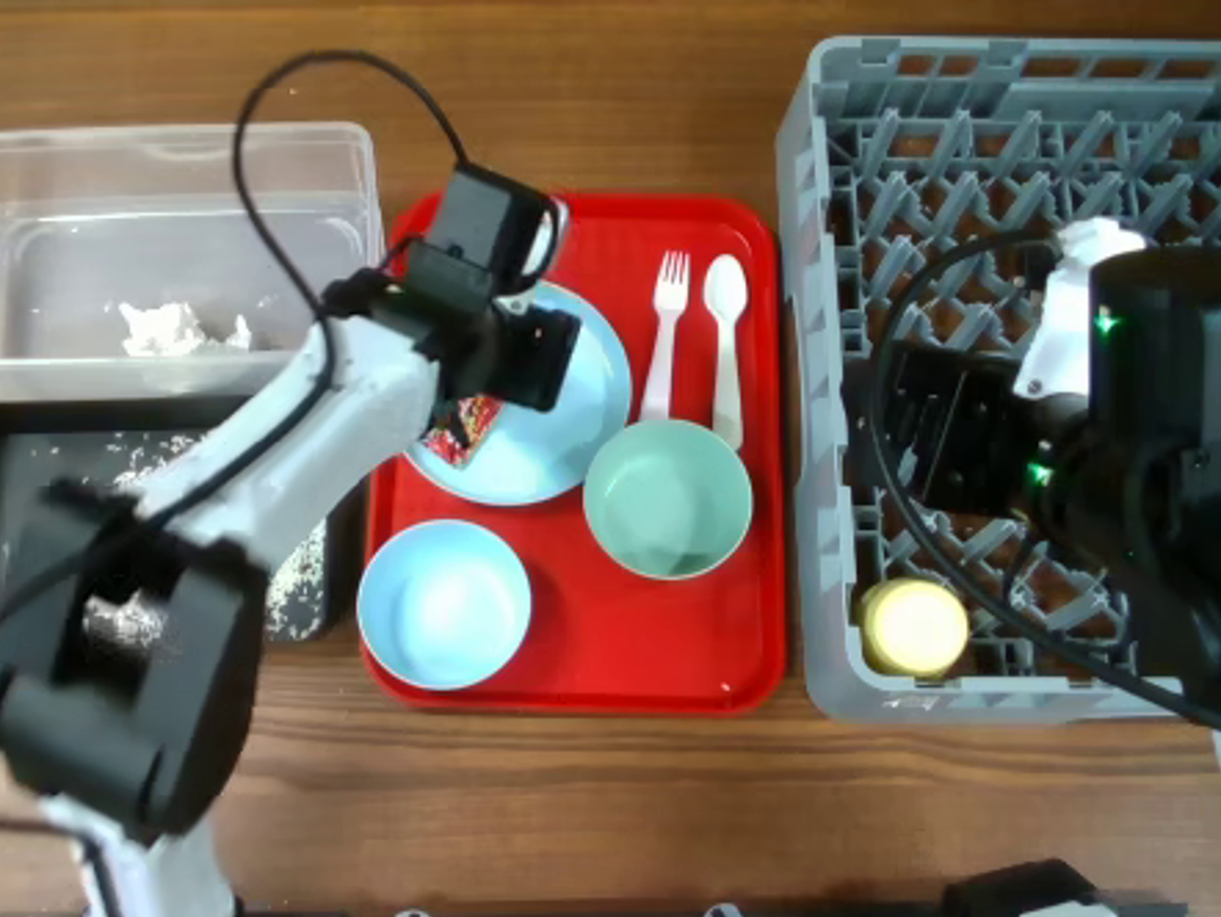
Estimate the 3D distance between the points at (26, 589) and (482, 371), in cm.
27.8
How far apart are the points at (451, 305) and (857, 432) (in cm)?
21.4
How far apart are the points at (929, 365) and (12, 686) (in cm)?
40.1
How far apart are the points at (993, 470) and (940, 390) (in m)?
0.041
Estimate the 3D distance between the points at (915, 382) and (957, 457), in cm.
3.7
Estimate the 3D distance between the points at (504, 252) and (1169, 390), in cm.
37.2
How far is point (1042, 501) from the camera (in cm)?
51.0
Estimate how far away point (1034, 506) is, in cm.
51.9
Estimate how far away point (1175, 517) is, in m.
0.430
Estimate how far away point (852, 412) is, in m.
0.607
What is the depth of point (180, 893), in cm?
61.3
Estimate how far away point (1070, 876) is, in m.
0.702
